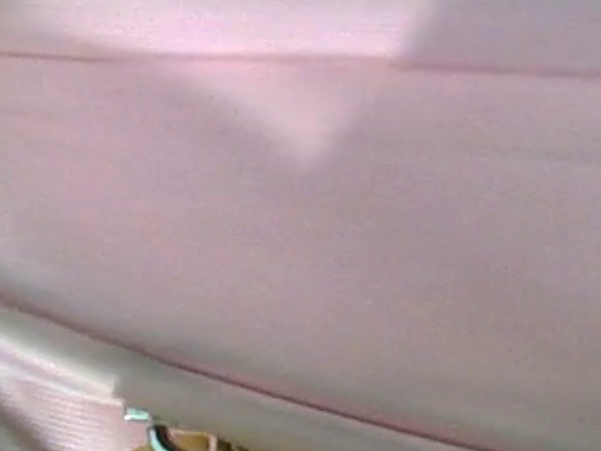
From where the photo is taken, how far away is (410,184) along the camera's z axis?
7.6 cm

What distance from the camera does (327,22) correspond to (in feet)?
0.271

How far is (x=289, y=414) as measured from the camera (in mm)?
70

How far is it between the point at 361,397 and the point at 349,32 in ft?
0.117

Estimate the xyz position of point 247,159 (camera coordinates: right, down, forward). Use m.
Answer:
(-0.005, -0.007, 0.081)

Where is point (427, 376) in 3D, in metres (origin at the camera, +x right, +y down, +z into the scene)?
(0.010, 0.012, 0.070)

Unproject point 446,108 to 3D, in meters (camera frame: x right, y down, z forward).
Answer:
(0.014, -0.011, 0.078)

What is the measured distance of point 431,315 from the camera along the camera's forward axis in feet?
0.232

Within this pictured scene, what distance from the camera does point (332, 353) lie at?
0.237ft

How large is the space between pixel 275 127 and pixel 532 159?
2.4 cm

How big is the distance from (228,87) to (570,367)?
42 millimetres

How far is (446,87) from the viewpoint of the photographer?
0.259ft

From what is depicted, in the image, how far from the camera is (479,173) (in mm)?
75

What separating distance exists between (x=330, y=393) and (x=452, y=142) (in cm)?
2.5

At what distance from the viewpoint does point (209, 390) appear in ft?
0.231

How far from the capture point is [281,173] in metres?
0.079

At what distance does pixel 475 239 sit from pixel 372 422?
1.8 centimetres
